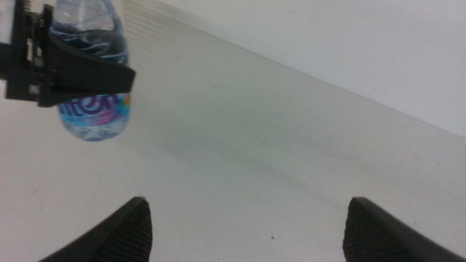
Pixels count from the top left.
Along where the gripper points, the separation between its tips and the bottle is 0.18 m.
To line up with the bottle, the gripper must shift left.
